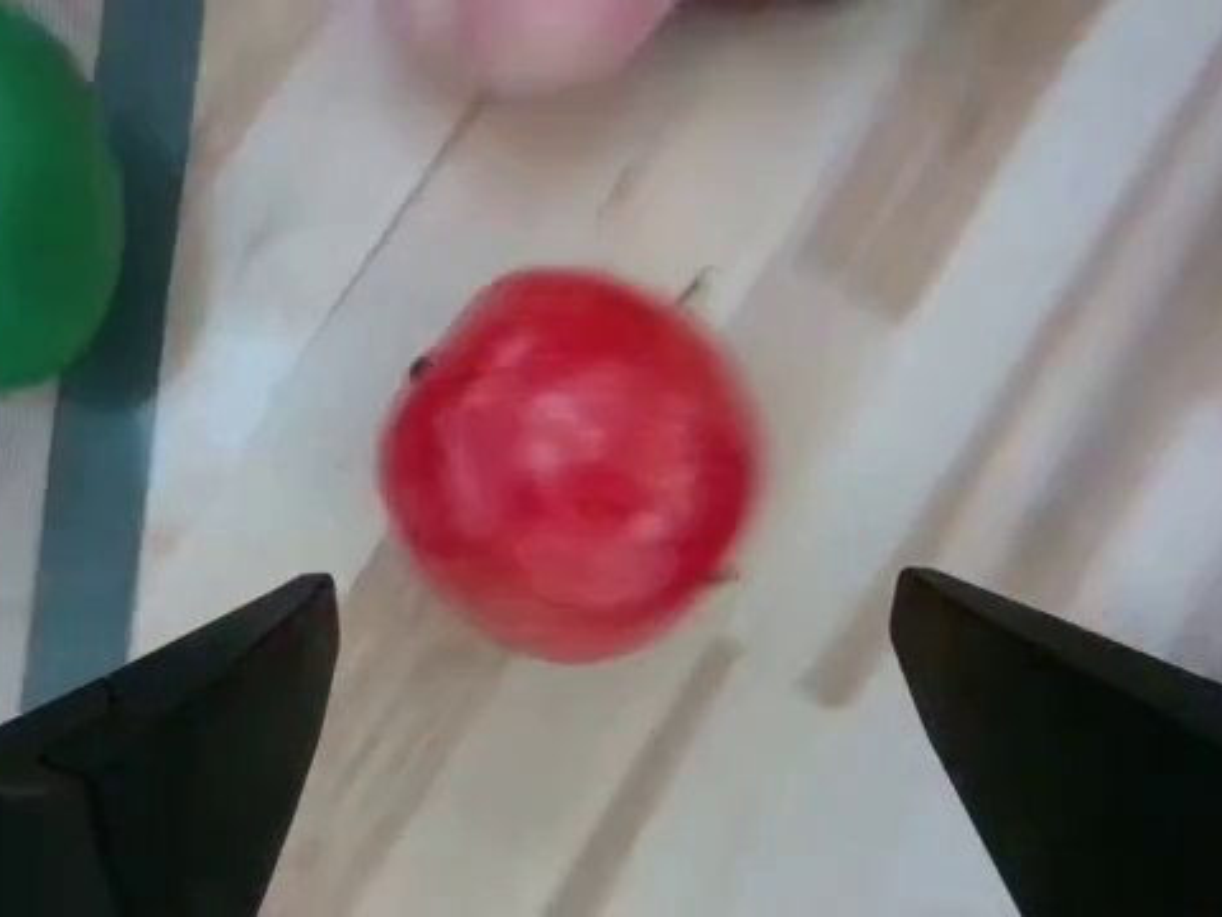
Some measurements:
I'm curious how wide the apple is.

68 millimetres

